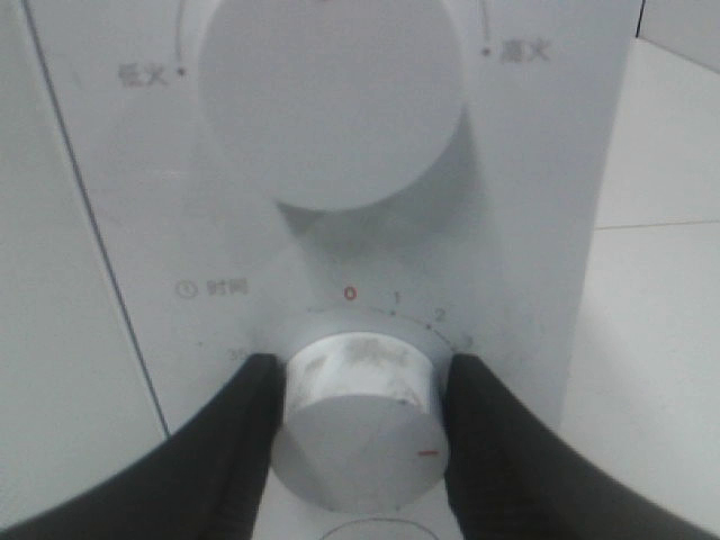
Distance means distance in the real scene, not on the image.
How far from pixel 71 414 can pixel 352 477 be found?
69 millimetres

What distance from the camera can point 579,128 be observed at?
0.317ft

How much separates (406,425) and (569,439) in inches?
6.62

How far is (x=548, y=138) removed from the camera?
0.097m

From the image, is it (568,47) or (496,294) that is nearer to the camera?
(568,47)

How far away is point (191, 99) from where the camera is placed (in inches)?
3.68

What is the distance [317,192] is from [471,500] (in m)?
0.057

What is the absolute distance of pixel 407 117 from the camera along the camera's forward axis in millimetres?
79

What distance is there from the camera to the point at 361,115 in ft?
0.258

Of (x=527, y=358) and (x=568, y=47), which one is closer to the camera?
(x=568, y=47)

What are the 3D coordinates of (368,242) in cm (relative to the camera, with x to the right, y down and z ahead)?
(0.2, -0.1, 10.6)

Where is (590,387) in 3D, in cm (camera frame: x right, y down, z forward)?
(10.7, 6.4, 26.3)

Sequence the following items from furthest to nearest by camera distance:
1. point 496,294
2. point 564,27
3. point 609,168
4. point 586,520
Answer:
point 609,168
point 496,294
point 564,27
point 586,520

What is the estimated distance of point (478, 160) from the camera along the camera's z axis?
0.099 metres

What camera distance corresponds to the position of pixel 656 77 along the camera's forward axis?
2.276ft

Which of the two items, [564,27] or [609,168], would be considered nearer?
[564,27]

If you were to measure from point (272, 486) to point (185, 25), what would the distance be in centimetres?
10.6

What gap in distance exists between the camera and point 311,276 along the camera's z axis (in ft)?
0.364

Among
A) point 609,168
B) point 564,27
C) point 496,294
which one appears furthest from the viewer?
point 609,168

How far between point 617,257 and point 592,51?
299mm

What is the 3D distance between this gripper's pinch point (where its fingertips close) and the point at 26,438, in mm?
83

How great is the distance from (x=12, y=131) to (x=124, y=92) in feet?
0.071

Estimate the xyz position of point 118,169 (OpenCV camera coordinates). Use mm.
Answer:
(-43, -14, 100)

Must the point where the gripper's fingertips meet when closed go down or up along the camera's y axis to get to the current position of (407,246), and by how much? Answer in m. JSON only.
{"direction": "up", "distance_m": 0.032}

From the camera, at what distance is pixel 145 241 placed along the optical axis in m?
0.108

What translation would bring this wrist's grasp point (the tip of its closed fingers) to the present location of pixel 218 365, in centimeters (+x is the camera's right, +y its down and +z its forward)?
(-3.1, -0.6, 0.2)

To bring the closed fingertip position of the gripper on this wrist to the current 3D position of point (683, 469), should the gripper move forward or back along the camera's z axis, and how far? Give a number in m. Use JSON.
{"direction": "forward", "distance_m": 0.102}
